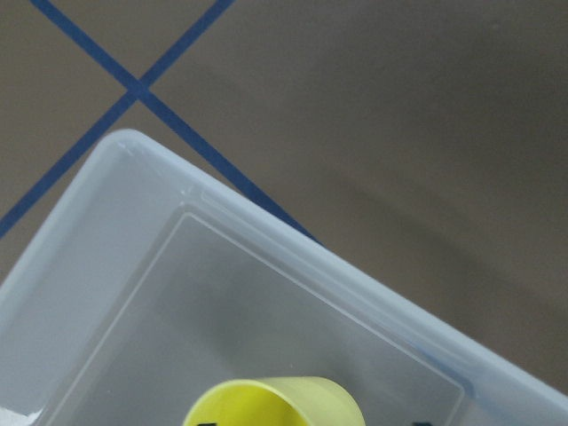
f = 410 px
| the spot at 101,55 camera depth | 30 centimeters |
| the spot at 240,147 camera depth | 29 centimeters |
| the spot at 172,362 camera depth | 26 centimeters |
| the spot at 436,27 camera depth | 30 centimeters |
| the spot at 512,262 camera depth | 27 centimeters |
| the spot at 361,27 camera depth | 30 centimeters |
